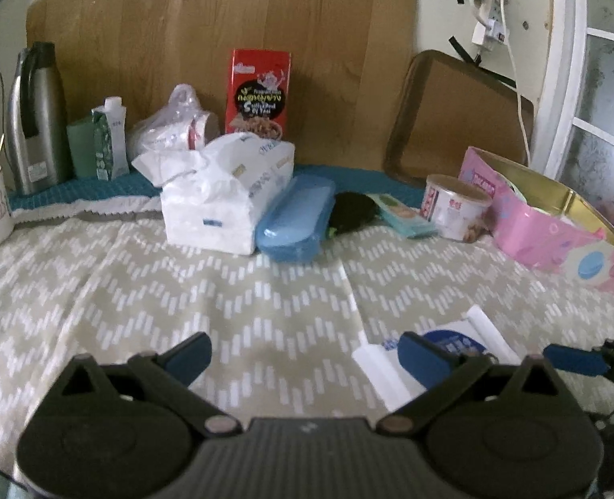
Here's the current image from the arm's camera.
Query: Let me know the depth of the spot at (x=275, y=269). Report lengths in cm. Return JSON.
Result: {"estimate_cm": 22.9}
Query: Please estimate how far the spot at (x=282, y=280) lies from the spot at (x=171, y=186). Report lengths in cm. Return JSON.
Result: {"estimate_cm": 11.9}
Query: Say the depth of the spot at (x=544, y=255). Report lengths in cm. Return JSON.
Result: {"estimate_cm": 27.6}
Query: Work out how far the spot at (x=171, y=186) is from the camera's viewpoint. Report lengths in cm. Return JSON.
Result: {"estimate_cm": 22.1}
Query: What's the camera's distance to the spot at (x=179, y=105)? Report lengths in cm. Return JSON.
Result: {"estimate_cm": 41.0}
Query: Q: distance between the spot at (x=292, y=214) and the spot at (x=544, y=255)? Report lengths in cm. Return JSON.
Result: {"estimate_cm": 30.3}
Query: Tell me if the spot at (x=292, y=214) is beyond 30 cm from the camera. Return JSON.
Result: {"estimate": false}
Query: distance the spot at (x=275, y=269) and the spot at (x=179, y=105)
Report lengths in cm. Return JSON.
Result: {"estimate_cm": 35.8}
